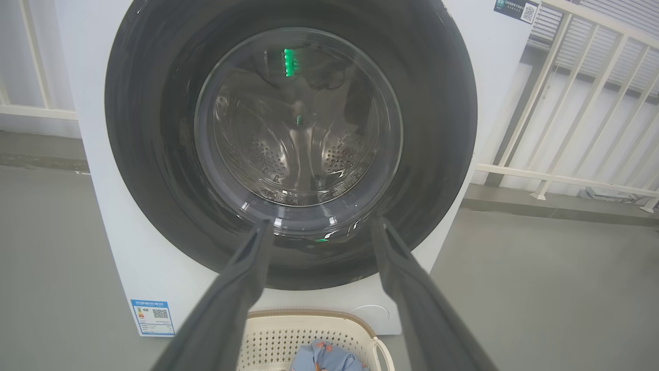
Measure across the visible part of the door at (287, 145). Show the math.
Physical span: about 45.9 cm
Edge pixels: (111, 145), (473, 145)
Span in pixels = 473 - 111 = 362 px
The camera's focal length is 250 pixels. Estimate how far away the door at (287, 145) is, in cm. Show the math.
Distance = focal length * physical span / span in pixels = 250 * 45.9 / 362 = 31.7 cm
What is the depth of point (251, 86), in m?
0.34
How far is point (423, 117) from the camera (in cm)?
32.9
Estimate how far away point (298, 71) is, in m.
0.34
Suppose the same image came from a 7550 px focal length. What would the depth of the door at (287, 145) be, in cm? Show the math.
Distance = focal length * physical span / span in pixels = 7550 * 45.9 / 362 = 957.3 cm
